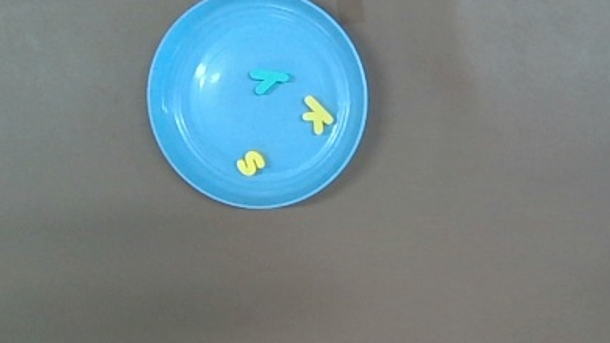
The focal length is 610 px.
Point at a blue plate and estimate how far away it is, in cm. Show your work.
Location: (195, 167)
Opposite edges: (147, 98), (368, 98)
Apparent span = 368 - 147 = 221 px
Real span ≈ 20.0 cm
Depth = focal length · real span / apparent span = 610 · 20.0 / 221 = 55.2 cm
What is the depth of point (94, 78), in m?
0.564
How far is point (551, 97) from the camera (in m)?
0.571
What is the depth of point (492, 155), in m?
0.577
